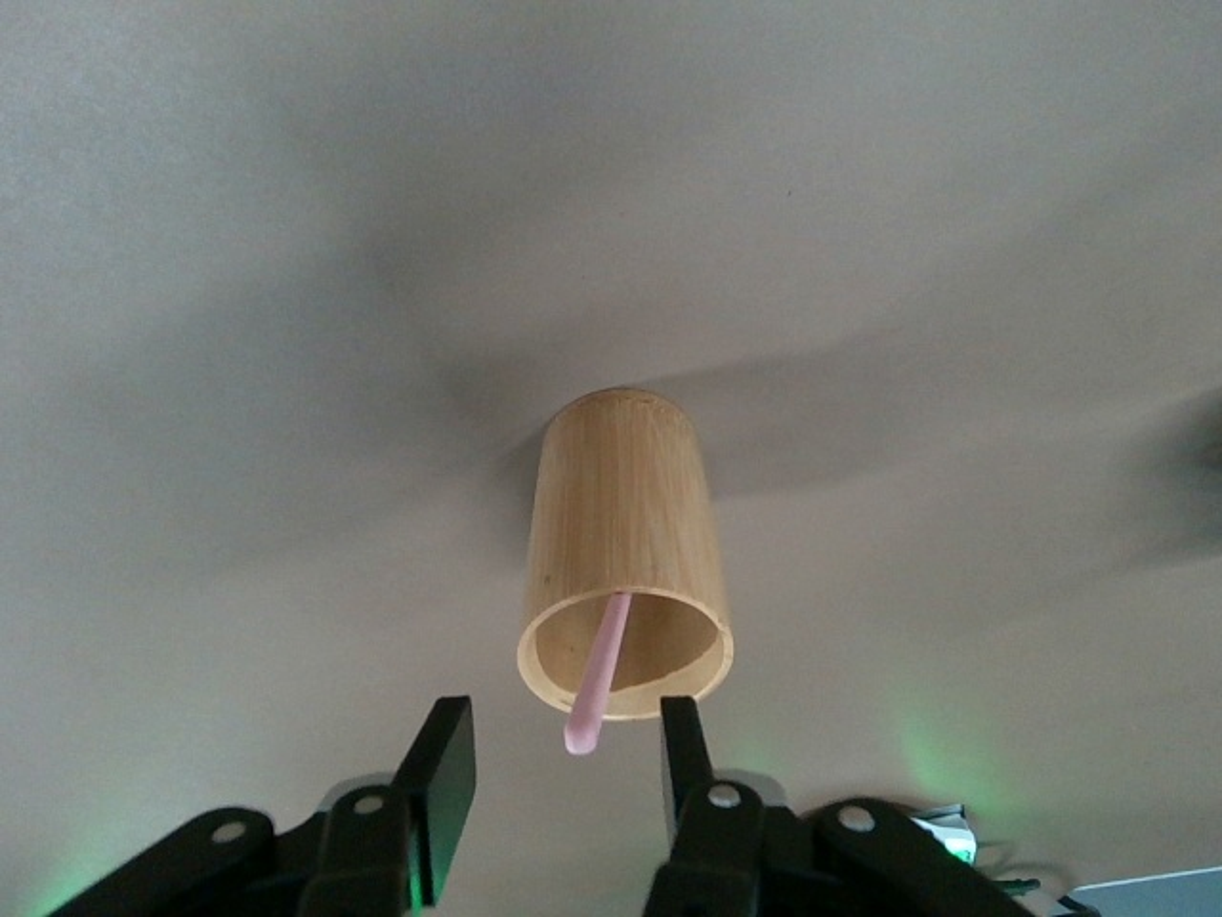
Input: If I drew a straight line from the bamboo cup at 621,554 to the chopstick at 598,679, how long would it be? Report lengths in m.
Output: Somewhere around 0.061 m.
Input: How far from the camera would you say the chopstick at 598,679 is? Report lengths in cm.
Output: I'd estimate 21.3 cm.
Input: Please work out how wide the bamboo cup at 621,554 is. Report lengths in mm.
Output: 78 mm or so.
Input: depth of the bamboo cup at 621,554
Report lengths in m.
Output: Maybe 0.266 m.
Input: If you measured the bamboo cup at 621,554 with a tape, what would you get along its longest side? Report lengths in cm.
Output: My estimate is 14.8 cm.
